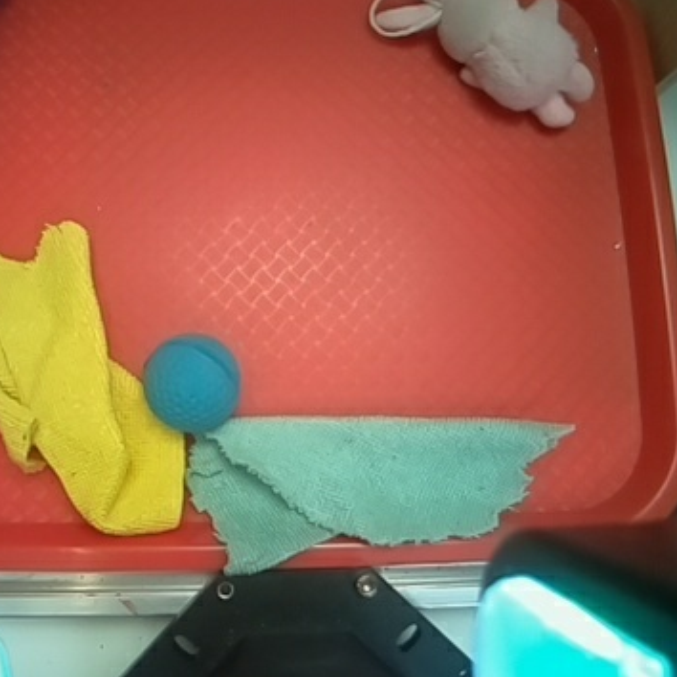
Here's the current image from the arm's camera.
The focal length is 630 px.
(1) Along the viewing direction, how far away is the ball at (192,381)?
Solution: 10 inches.
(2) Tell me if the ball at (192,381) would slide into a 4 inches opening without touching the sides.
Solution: Yes.
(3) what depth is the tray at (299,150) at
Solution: 12 inches.
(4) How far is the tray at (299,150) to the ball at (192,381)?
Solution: 5 inches.
